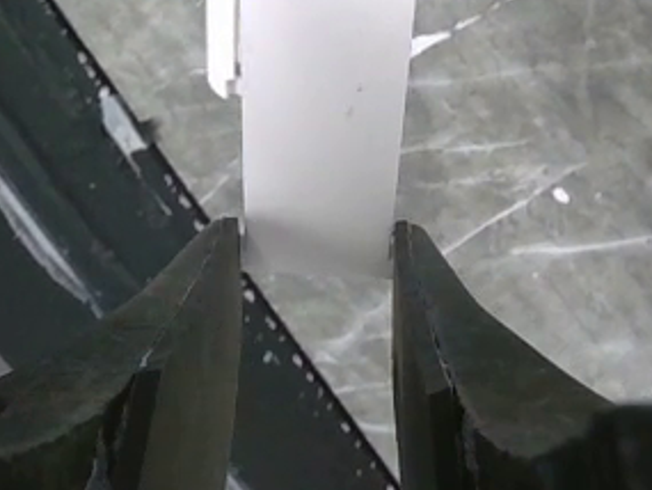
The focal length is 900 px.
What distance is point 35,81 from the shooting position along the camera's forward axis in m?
0.367

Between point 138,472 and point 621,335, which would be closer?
point 138,472

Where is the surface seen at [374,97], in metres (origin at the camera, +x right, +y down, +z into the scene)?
(0.007, -0.022, 0.132)

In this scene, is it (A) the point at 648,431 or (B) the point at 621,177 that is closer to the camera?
(A) the point at 648,431

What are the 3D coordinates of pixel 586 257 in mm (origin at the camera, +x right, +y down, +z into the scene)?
(112, 5, 389)

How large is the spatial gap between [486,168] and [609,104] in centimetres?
5.6

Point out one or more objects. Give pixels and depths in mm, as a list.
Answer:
- cover (326, 74): 129 mm

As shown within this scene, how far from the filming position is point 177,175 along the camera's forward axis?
38.3 centimetres

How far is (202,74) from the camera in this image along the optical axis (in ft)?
1.191

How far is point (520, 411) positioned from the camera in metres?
0.075

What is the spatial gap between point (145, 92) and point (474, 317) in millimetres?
290

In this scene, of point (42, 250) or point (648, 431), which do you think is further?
point (42, 250)

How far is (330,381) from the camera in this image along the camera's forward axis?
424 mm

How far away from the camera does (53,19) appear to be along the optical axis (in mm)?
356

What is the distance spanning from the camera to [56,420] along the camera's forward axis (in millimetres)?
72

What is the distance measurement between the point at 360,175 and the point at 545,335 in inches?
11.21

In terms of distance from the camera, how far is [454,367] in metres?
0.087

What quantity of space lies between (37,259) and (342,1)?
31.0 centimetres
